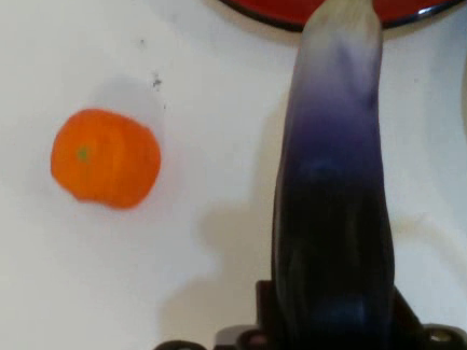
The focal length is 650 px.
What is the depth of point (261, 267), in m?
0.397
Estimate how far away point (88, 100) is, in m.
0.441
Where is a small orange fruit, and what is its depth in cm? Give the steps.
Pixel: (107, 157)
Edges: (52, 145), (158, 170)
Apparent size = √((158 - 52)² + (170 - 145)²) = 109 px
Real size ≈ 6.7 cm
Depth = focal length · real size / apparent size = 650 · 6.7 / 109 = 40.0 cm
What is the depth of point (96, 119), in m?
0.390
